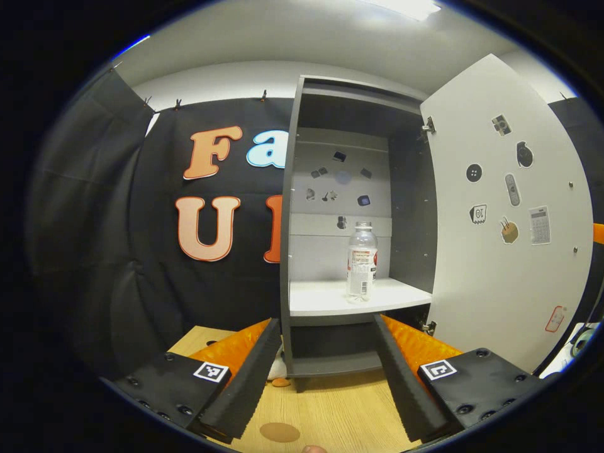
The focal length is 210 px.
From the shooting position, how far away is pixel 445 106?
31.7 centimetres

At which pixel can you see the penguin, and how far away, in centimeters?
(279, 371), 43.2 centimeters

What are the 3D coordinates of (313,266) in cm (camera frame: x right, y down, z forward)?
(3.5, 15.0, 65.0)

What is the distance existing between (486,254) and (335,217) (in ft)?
1.567

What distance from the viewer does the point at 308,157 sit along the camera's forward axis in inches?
26.88

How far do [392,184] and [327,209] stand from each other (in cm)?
26.3

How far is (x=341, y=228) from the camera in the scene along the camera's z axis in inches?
25.90

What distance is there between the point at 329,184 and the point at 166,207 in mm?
770

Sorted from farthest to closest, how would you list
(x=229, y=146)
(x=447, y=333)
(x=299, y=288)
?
(x=229, y=146) > (x=299, y=288) > (x=447, y=333)

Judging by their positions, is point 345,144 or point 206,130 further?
point 206,130

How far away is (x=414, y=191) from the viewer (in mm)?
523

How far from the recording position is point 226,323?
2.596ft

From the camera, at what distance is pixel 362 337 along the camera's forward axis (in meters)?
0.530

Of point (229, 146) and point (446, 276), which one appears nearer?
point (446, 276)

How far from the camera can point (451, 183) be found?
34.6 cm

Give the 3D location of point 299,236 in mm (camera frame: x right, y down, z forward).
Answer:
(-10, 36, 650)

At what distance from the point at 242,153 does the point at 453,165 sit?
0.841 meters

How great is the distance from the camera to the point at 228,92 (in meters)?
0.914
